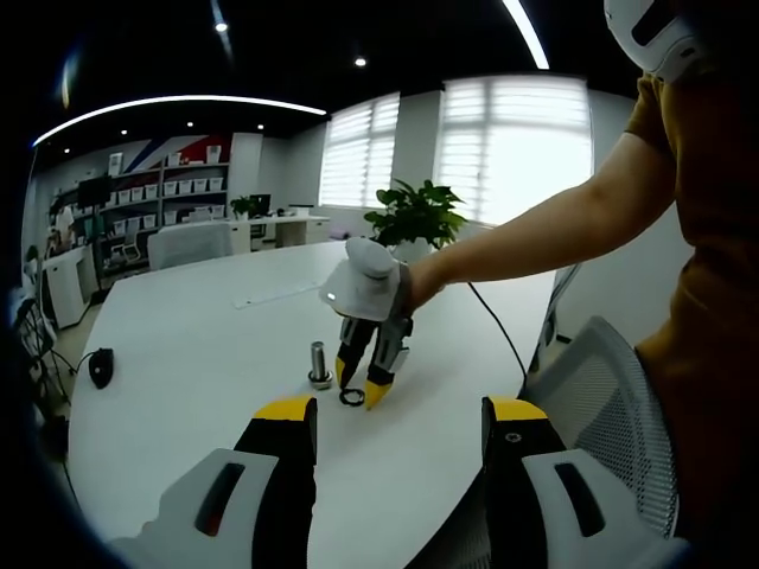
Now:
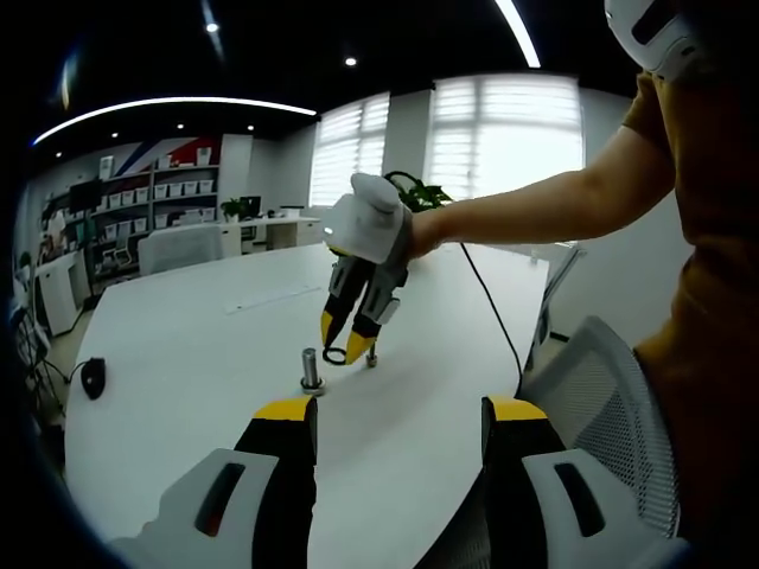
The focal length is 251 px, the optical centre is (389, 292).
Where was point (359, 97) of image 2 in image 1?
[369, 98]
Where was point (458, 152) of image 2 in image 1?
[468, 153]
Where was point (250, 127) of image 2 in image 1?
[260, 126]
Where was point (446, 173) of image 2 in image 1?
[456, 174]
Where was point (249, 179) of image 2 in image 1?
[259, 177]
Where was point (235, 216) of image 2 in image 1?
[245, 213]
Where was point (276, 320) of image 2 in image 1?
[285, 316]
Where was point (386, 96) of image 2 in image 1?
[395, 97]
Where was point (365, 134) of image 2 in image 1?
[375, 134]
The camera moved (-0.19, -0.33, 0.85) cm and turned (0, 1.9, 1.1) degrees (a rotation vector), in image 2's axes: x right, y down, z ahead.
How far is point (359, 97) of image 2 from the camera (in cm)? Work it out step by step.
Match in image 1: (369, 98)
Lens distortion: too large to triangulate
Depth ~ 298.2 cm
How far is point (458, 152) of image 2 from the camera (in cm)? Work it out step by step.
Match in image 1: (468, 153)
Lens distortion: too large to triangulate
Depth ~ 230.3 cm
